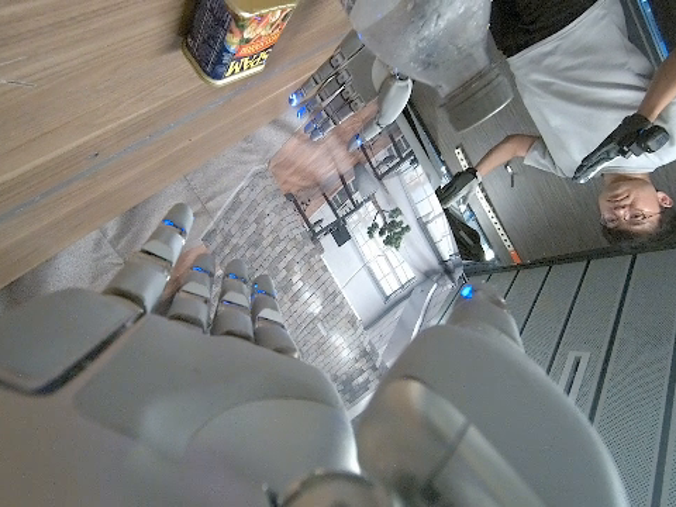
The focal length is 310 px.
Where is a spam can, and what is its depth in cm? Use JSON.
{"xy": [238, 26], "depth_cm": 27.7}
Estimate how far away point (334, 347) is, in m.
0.917
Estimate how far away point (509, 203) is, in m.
1.999
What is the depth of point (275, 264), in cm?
86.2
